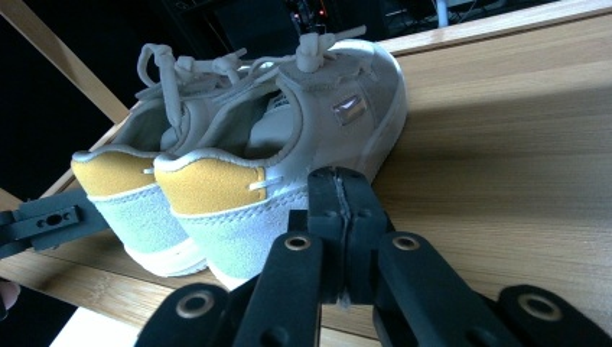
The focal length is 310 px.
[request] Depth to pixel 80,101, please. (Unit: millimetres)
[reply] Judging by eye, pixel 80,101 is 1059 mm from the camera.
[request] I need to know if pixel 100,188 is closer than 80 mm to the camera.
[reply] no
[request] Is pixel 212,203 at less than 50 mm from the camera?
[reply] no
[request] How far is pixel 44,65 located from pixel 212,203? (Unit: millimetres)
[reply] The distance from pixel 44,65 to pixel 212,203 is 1226 mm.
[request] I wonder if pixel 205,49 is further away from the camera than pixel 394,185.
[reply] yes
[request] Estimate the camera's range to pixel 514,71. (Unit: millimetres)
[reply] The picture puts pixel 514,71 at a depth of 165 mm.
